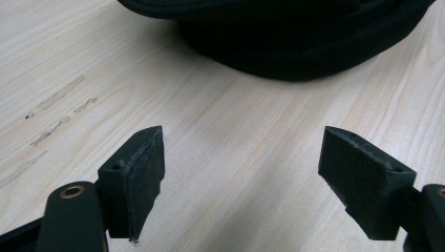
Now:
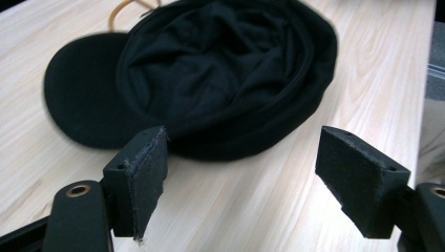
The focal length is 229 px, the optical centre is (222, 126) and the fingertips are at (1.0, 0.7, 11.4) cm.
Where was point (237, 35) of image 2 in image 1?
out of view
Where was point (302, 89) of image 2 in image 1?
[403, 1]
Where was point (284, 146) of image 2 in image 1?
[360, 75]
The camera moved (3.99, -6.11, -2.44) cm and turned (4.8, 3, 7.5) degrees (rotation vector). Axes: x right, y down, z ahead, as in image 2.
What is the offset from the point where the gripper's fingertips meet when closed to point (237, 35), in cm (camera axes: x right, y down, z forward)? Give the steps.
Same point in image 1: out of view, so can't triangulate
Estimated depth ≈ 25.5 cm
Right of the camera = (x − centre x) × depth / focal length = (237 − 222) × 25.5 / 229 = 1.7 cm
Down from the camera = (y − centre y) × depth / focal length = (35 − 126) × 25.5 / 229 = -10.1 cm
Offset = (right, down, depth) − fingertips = (1.7, -10.1, 25.5) − (1.0, 0.7, 11.4) = (0.7, -10.8, 14.1) cm
Between the fingers? no
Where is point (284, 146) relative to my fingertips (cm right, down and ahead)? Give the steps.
Same point in image 1: (360, 75)
Lens distortion: small
With the camera's turn undone = (360, 75) rotated by (-4.8, -3, -7.5) degrees = (336, 80)
Disparity in y = 80 − 146 = -66 px
Pixels from centre = 80 − 126 = -46 px
Depth = (focal length × move down − pixels from centre × move ahead) / disparity = (229 × (-6.11) − (-46) × (-2.44)) / (-66) = (-1399.19 − 112.24) / (-66) = -1511.43 / (-66) = 22.9 cm
Right of the camera = (x − centre x) × depth / focal length = (284 − 222) × 22.9 / 229 = 6.2 cm
Down from the camera = (y − centre y) × depth / focal length = (146 − 126) × 22.9 / 229 = 2.0 cm
Offset = (right, down, depth) − fingertips = (6.2, 2.0, 22.9) − (1.0, 0.7, 11.4) = (5.2, 1.3, 11.5) cm
Between the fingers? no
